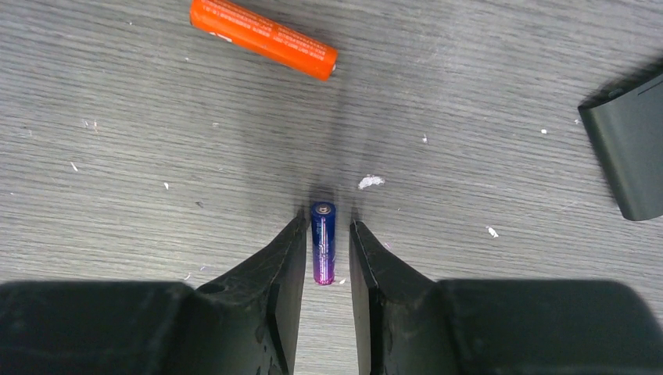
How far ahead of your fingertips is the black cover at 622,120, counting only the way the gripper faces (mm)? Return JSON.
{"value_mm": 13}
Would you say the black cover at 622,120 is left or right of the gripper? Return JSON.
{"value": "right"}
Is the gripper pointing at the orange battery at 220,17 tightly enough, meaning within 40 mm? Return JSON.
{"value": false}
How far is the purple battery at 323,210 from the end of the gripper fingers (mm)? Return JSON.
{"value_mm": 14}
